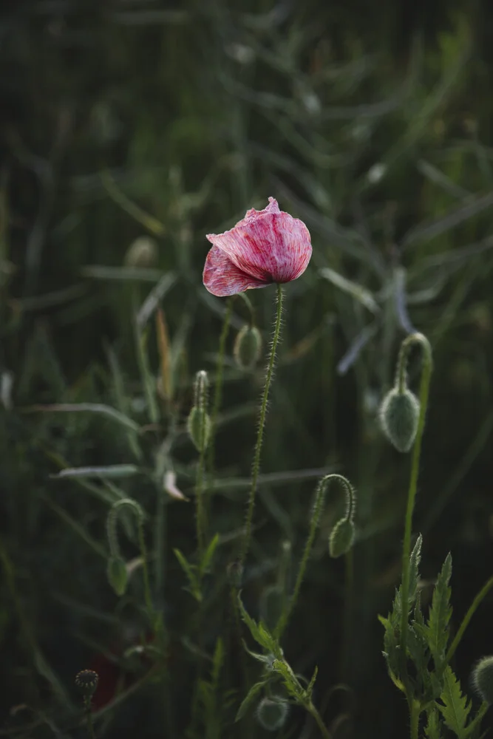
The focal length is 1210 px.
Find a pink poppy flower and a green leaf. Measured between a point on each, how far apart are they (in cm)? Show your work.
Pink poppy flower: pixel (257, 252), depth ~ 42.0 cm
Green leaf: pixel (440, 615), depth ~ 40.3 cm
Difference in the image plane ~ 13.7 cm
Depth difference = 42.0 - 40.3 = 1.7 cm
Straight-line distance = sqrt(difference in the image plane**2 + depth difference**2) = sqrt(13.7**2 + 1.7**2) = 13.8 cm
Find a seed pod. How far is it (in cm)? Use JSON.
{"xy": [400, 417], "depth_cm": 47.4}
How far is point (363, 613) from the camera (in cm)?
58.8
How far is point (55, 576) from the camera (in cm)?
56.6
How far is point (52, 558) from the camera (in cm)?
56.0
